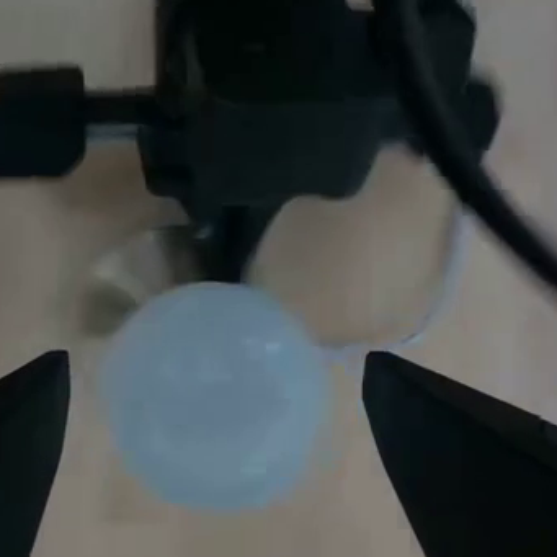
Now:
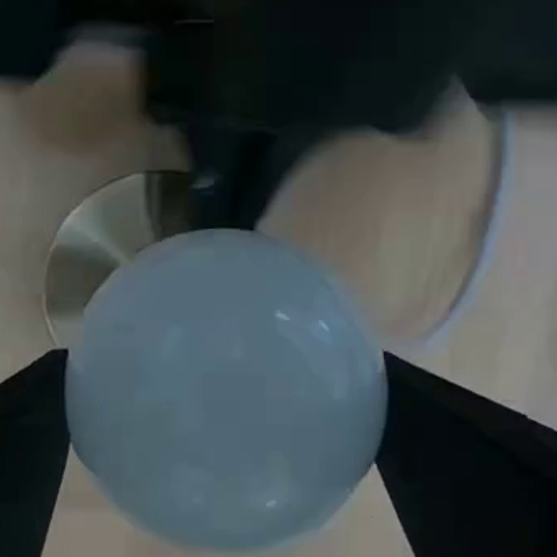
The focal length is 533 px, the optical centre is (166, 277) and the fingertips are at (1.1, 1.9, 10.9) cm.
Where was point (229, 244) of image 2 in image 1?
[216, 296]
